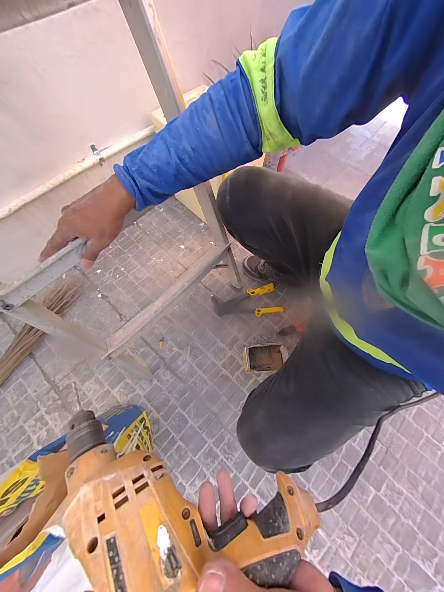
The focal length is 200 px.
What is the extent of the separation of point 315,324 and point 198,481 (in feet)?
1.84

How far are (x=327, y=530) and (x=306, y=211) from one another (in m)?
0.84

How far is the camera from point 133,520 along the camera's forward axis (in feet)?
0.51

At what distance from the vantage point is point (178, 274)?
0.81 meters

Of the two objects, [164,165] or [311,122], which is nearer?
[311,122]

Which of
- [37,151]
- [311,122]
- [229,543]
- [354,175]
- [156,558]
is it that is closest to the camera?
[156,558]

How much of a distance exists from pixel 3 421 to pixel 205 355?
0.66m

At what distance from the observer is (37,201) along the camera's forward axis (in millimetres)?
582

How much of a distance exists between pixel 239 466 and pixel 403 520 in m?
0.48

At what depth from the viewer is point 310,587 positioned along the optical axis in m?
0.16

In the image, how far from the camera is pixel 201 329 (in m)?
0.73

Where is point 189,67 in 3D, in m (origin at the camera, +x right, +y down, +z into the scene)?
(-0.111, -0.780, 0.671)

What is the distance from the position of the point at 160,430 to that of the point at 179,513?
52.6 centimetres

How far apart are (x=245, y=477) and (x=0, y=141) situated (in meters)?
1.07

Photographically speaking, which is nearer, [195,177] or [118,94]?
[195,177]

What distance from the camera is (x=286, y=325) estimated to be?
2.410 feet

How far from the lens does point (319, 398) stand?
14.24 inches

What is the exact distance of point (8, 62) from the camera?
1.271 ft

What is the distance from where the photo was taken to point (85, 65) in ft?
1.55

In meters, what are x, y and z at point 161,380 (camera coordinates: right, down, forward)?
(-0.205, 0.285, 0.665)

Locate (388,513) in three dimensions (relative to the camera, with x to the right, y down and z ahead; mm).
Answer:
(477, 622, 562)

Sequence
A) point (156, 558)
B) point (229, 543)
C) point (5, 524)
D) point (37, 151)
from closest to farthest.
point (156, 558) < point (229, 543) < point (5, 524) < point (37, 151)

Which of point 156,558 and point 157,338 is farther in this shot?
point 157,338
